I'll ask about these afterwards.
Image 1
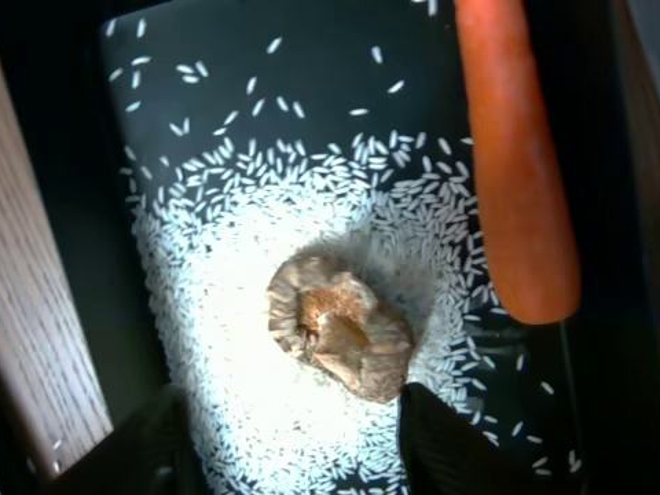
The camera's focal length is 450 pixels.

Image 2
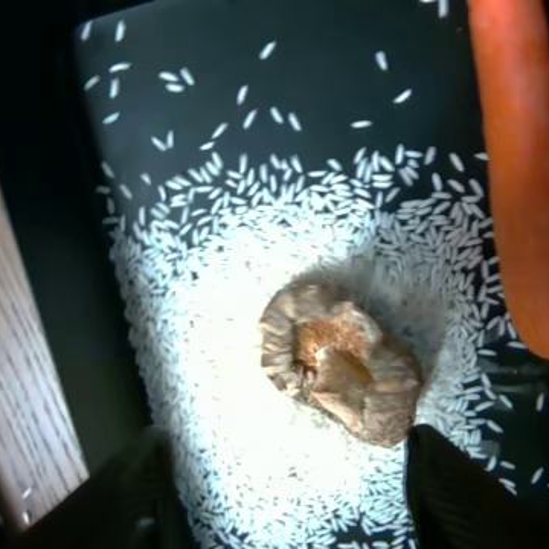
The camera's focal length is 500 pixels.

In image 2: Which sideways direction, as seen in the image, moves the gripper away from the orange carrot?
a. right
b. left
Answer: b
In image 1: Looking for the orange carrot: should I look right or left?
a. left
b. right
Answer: b
